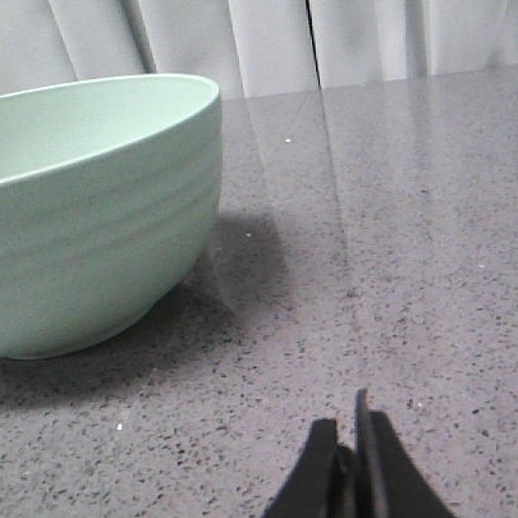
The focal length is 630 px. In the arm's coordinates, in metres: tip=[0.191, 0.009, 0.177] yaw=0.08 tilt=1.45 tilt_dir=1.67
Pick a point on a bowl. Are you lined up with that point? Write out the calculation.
Bowl: pixel (78, 188)
Spot straight below the gripper: below the image
Gap right in the image ≈ -0.090 m
Gap up in the image ≈ 0.123 m
Image right, in the arm's axes = (cos(yaw), sin(yaw)) = (cos(0.08), sin(0.08)) = (0.997, 0.080)
Image up, in the arm's axes = (-sin(yaw), cos(yaw)) = (-0.080, 0.997)
Move = gap right · image right + gap up · image up = -0.090 · (0.997, 0.080) + 0.123 · (-0.080, 0.997) = (-0.100, 0.115) m
Goal = tip + move = (0.191, 0.009) + (-0.100, 0.115) = (0.091, 0.124) m
Length of the move = √((-0.100)² + 0.115²) = 0.152 m
Lined up (within 0.02 m)? 0.152 ≥ 0.02, so no
